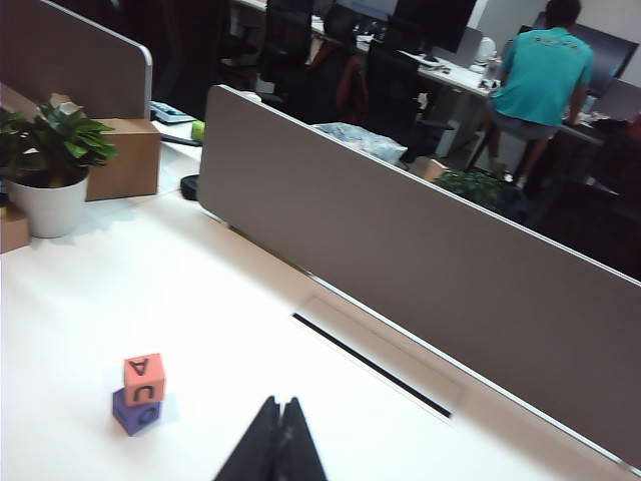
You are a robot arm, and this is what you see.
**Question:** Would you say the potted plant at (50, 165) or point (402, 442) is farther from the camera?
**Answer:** The potted plant at (50, 165) is the farther one.

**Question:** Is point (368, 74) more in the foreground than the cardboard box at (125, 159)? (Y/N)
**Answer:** N.

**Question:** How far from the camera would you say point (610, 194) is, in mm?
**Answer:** Somewhere near 1304 millimeters.

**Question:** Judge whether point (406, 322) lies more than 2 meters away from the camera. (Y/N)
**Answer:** N.

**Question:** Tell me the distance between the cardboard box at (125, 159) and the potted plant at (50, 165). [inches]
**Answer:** Best guess: 8.0 inches.

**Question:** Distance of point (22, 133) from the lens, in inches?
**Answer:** About 35.1 inches.

